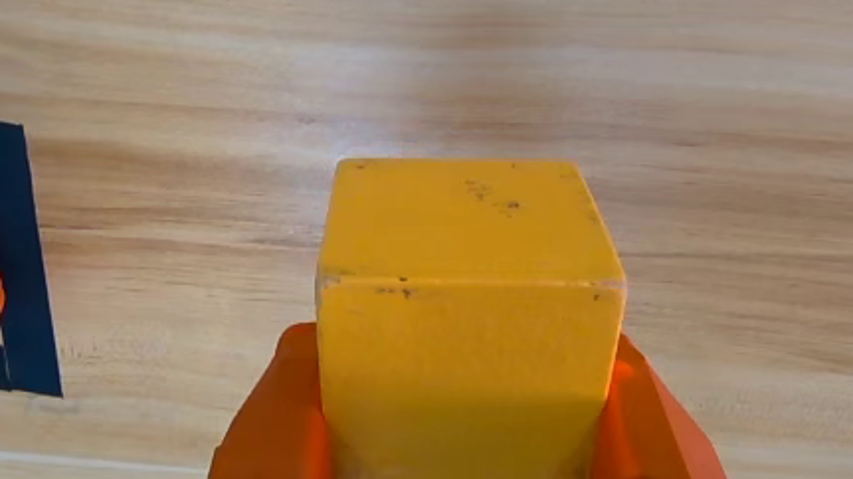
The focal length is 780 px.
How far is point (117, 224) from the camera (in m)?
0.262
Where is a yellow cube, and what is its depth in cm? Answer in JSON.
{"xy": [470, 274], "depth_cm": 10.7}
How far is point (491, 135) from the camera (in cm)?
24.1
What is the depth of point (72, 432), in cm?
29.8
